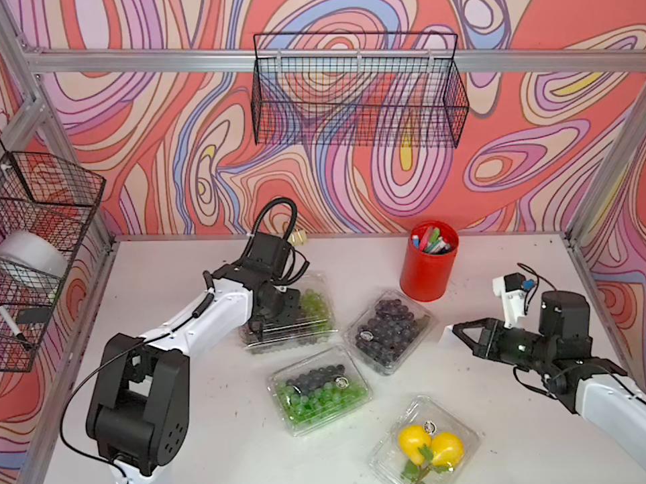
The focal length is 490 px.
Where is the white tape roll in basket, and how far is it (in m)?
(33, 251), 0.754 m
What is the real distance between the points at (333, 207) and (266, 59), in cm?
41.4
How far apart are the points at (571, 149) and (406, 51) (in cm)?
44.8
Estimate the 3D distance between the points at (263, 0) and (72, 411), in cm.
83.7
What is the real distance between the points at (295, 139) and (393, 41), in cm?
28.2
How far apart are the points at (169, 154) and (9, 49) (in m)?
0.33
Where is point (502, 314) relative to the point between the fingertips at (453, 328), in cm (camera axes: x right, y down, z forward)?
5.6, -3.0, -8.2
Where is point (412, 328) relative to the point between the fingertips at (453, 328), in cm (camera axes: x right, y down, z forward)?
-4.9, 1.3, 12.4
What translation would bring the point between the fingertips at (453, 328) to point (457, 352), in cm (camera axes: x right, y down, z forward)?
4.9, 6.4, 15.5
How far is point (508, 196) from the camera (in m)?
1.18
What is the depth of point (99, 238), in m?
1.23
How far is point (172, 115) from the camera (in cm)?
101.8
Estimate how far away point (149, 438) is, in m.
0.51
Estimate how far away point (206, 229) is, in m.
1.25
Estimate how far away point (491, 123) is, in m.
1.02
